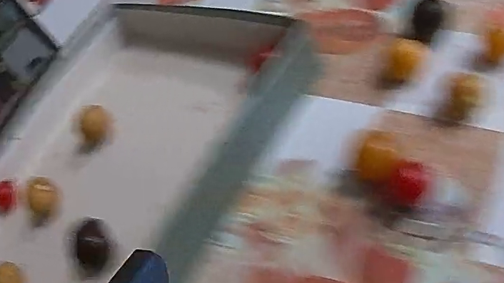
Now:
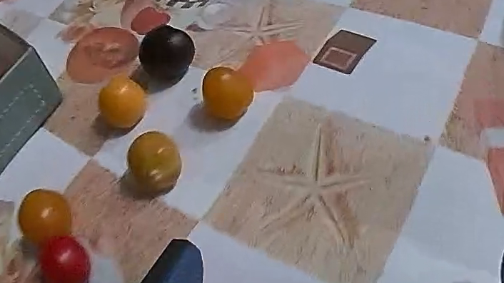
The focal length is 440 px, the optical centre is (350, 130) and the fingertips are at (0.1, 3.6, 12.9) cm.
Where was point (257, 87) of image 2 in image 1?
out of view
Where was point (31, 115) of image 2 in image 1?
[297, 83]
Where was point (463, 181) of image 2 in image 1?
out of view
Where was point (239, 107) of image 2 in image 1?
out of view
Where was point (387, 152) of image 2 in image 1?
out of view
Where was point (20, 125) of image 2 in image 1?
[290, 94]
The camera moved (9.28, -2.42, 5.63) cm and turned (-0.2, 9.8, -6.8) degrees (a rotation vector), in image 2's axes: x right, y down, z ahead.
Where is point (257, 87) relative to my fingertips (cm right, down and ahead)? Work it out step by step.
Match in image 1: out of view, so can't triangulate
Depth by eye ≈ 18.3 cm
Right of the camera = (x − centre x) × depth ÷ focal length = (257 − 350) × 18.3 ÷ 440 = -3.9 cm
Down from the camera = (y − centre y) × depth ÷ focal length = (87 − 130) × 18.3 ÷ 440 = -1.8 cm
From the fingertips = (right, down, depth) − fingertips = (-3.9, -1.8, 18.3) − (0.1, 3.6, 12.9) = (-4.0, -5.4, 5.4) cm
Between the fingers? no
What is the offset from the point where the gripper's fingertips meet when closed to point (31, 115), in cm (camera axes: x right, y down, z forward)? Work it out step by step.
Match in image 1: (297, 83)
Lens distortion: too large to triangulate
Depth by eye ≈ 17.1 cm
Right of the camera ≈ -15.4 cm
Down from the camera ≈ -0.7 cm
From the fingertips = (right, down, depth) − fingertips = (-15.4, -0.7, 17.1) − (0.1, 3.6, 12.9) = (-15.5, -4.3, 4.2) cm
Between the fingers? no
